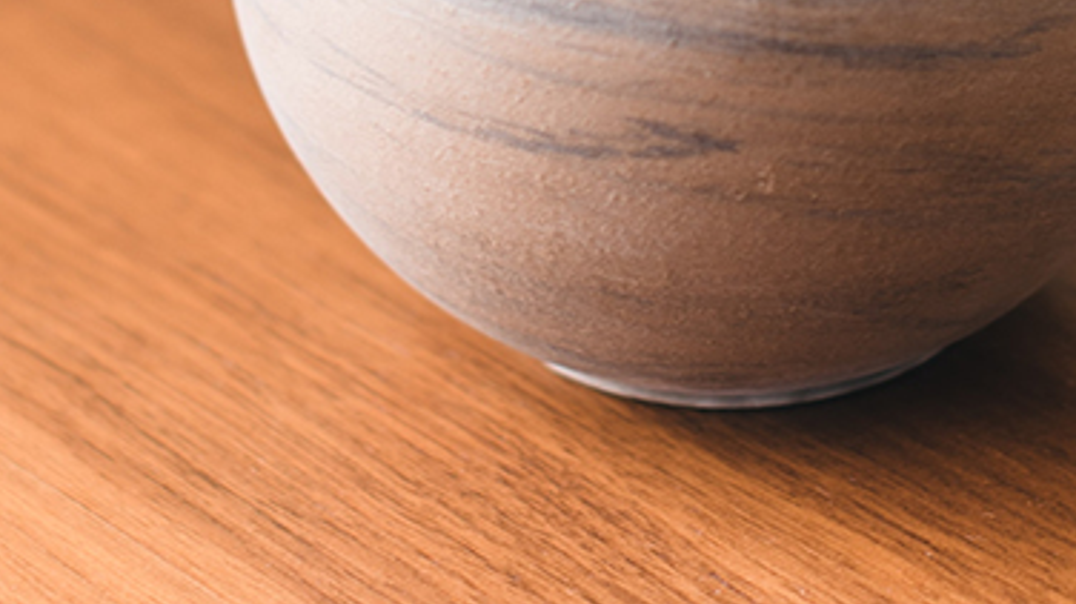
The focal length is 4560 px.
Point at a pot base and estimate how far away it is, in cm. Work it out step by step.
Position in the image: (742, 396)
Opposite edges: (559, 379), (940, 353)
Apparent size = sqrt((940 - 559)^2 + (379 - 353)^2) = 382 px
Real size: about 3.8 cm
Depth = focal length * real size / apparent size = 4560 * 3.8 / 382 = 45.4 cm
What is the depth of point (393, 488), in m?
0.45
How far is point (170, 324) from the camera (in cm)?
47.5
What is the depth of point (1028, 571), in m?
0.43
